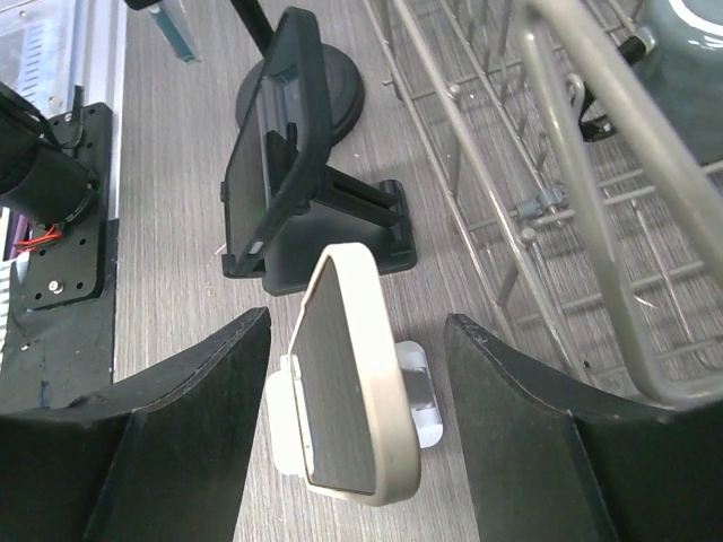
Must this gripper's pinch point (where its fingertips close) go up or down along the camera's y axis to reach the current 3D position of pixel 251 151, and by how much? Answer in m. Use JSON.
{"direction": "up", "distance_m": 0.080}

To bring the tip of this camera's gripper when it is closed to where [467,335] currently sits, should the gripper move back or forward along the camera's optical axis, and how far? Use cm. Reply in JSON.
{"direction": "back", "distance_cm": 3.0}

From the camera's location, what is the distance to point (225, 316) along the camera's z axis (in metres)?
0.330

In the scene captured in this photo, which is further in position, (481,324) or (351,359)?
(481,324)

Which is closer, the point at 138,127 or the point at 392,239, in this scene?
the point at 392,239

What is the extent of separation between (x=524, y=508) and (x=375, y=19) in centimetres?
40.4

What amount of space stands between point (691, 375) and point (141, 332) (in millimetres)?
372

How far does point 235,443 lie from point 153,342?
0.258 meters

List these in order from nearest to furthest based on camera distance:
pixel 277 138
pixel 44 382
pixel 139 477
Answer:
pixel 139 477
pixel 277 138
pixel 44 382

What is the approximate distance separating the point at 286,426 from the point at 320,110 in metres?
0.208

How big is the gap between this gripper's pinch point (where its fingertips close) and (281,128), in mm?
93

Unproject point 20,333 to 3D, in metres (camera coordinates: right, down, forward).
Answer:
(-0.283, 0.052, 0.362)

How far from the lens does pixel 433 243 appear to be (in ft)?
1.027

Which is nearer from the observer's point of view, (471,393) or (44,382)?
(471,393)

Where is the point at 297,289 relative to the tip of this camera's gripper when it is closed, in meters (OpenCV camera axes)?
(-0.044, -0.004, 0.171)

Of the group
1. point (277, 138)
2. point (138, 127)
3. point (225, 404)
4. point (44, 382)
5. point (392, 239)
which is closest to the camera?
point (225, 404)

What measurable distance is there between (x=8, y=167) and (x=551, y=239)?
380 mm

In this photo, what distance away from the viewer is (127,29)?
0.463m

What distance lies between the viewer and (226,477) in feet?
0.343

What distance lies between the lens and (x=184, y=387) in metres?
0.083

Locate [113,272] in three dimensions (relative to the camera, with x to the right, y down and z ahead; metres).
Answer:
(-0.207, 0.002, 0.365)

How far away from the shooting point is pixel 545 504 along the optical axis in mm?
70

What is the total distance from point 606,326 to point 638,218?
0.240 feet

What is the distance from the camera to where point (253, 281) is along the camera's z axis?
0.334 m

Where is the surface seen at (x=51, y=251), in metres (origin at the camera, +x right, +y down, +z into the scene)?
(-0.267, -0.017, 0.374)

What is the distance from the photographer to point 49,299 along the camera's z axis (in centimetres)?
35.9

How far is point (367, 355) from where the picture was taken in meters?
0.117
